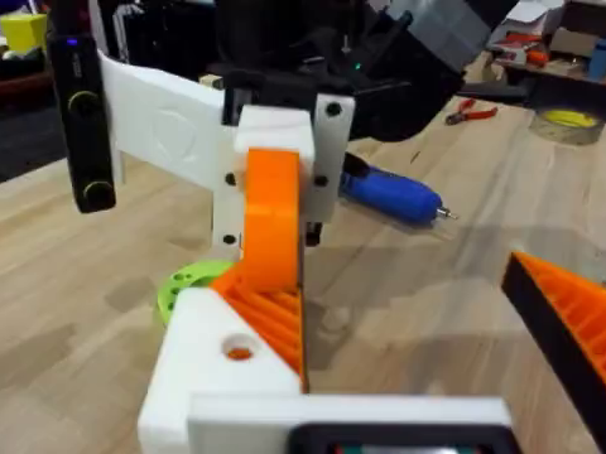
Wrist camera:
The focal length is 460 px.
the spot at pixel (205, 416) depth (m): 0.12
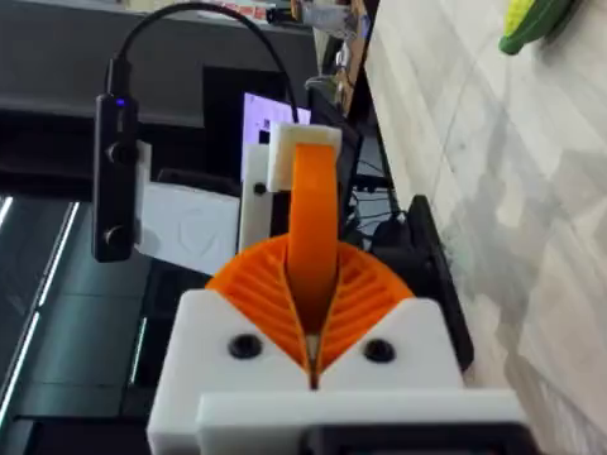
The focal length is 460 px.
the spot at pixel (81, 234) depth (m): 3.31
